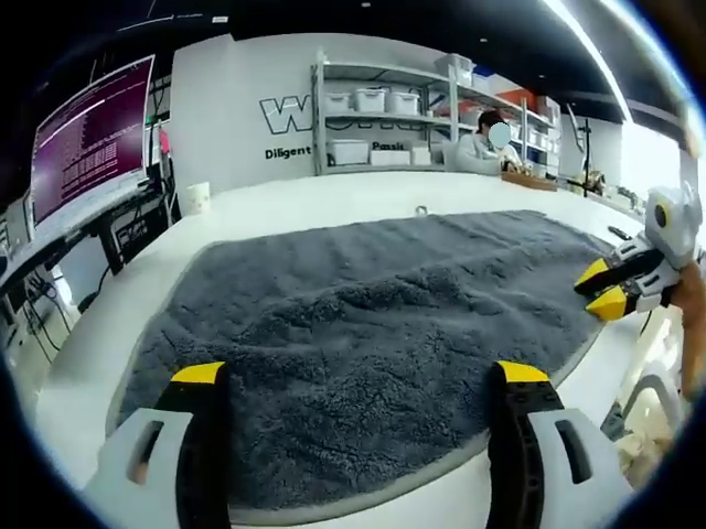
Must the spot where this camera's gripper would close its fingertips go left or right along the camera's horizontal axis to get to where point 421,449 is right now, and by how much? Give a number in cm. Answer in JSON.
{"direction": "right", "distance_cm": 3.1}

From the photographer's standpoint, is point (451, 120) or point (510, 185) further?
point (451, 120)

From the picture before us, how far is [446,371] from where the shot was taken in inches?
4.42

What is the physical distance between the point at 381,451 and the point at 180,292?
224 millimetres

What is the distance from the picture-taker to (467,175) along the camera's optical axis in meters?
1.088

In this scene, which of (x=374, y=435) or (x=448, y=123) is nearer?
(x=374, y=435)

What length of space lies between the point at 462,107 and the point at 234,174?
3207 millimetres

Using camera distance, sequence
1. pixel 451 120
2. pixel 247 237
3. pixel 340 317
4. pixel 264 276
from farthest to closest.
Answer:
pixel 451 120 > pixel 247 237 > pixel 264 276 > pixel 340 317

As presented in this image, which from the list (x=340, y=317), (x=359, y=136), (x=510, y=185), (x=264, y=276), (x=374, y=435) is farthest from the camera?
(x=359, y=136)

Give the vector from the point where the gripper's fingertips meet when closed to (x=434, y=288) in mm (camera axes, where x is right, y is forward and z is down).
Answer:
(64, 58, -31)

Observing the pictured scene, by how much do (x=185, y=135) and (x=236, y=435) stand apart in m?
2.834

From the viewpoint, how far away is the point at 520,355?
0.376 feet

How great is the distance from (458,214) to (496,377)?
1.119 ft

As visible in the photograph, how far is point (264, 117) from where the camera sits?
205.7cm

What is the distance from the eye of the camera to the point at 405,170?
2.507 metres

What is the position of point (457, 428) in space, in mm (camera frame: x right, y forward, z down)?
(46, 82, 76)

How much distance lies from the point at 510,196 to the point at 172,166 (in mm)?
2756

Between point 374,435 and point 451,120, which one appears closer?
point 374,435

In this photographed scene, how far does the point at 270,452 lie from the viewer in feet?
0.239

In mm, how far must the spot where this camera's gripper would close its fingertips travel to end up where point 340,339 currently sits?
19

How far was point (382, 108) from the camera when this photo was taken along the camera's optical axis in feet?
6.149

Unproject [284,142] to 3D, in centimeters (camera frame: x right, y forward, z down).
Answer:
(-82.1, 227.2, -136.2)

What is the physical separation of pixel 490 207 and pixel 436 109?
3.001m

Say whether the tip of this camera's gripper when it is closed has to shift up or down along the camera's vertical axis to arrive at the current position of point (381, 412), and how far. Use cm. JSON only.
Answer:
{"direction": "down", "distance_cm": 1.9}

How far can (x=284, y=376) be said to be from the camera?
112 millimetres

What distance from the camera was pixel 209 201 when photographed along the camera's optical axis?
1.866 ft

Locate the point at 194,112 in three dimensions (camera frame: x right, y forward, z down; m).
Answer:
(-1.753, 1.652, -1.633)
